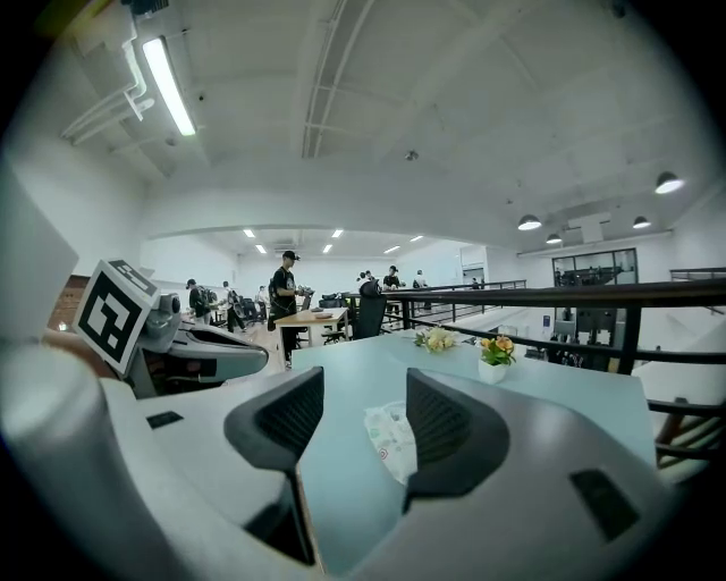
camera depth of pixel (508, 225):
419 cm
deeper of pixel (515, 210) and pixel (398, 195):
pixel (515, 210)
foreground pick, pixel (457, 252) vs pixel (369, 131):
pixel (369, 131)
distance from camera to pixel (423, 250):
526 cm
range to pixel (491, 149):
213 cm
est. distance pixel (369, 131) to pixel (515, 210):
460 cm
